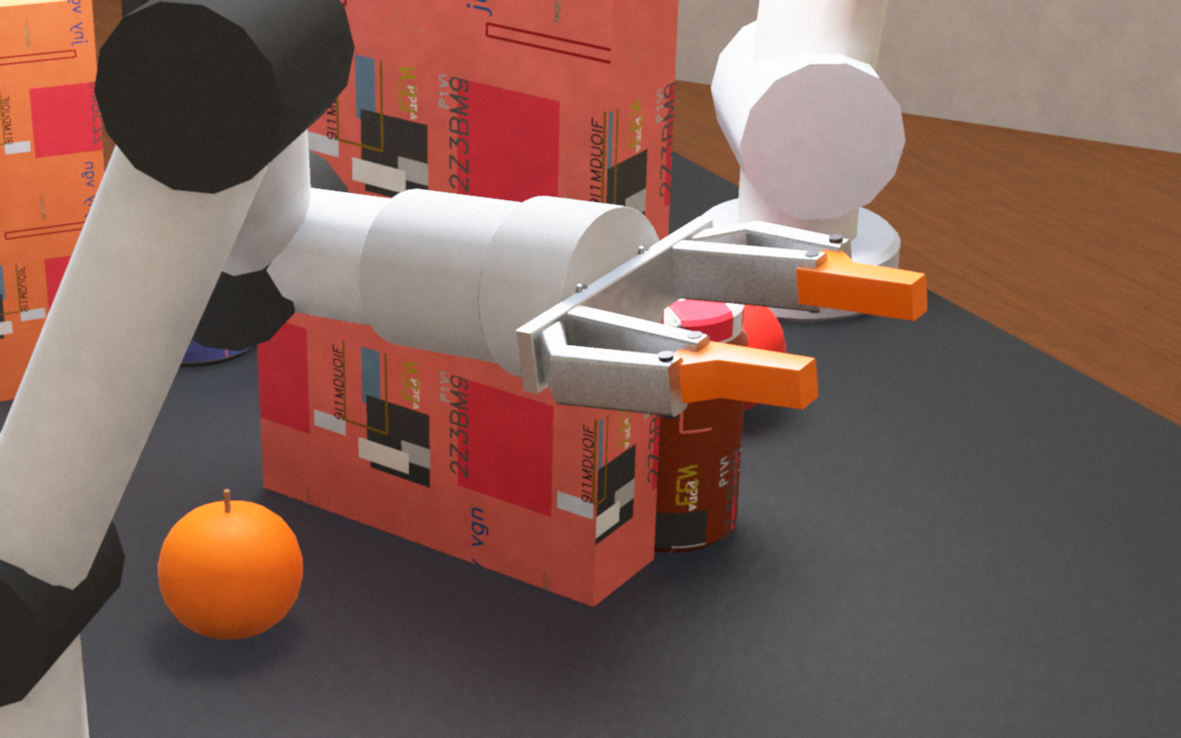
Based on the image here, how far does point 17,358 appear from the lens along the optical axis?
1.111 metres

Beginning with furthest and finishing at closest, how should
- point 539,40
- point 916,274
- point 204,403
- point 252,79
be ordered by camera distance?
1. point 204,403
2. point 539,40
3. point 916,274
4. point 252,79

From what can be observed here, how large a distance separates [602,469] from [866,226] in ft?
1.344

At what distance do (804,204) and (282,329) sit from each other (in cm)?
34.8

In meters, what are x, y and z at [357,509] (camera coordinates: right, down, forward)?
(-0.109, 0.066, 1.009)

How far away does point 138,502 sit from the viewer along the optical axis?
102.5cm

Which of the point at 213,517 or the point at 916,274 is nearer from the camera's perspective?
the point at 916,274

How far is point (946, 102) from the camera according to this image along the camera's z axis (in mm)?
4444

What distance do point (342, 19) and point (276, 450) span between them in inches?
16.23

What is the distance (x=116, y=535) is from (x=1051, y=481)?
506 mm

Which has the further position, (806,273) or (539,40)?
(539,40)

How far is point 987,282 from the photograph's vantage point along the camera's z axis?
3.671 metres

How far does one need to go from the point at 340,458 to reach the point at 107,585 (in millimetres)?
267

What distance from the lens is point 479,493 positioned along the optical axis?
962 mm

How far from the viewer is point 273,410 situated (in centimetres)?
101.7

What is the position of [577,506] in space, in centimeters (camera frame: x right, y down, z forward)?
(-0.6, 6.0, 93.3)

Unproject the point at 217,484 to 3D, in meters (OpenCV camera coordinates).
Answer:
(-0.180, 0.056, 1.042)

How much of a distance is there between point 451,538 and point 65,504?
313mm

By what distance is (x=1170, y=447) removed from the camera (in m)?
1.104

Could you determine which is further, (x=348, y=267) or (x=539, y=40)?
(x=539, y=40)

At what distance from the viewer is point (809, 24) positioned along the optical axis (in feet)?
3.891

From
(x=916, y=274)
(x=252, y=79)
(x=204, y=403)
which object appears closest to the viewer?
(x=252, y=79)

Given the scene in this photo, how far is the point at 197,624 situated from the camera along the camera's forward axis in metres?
0.897
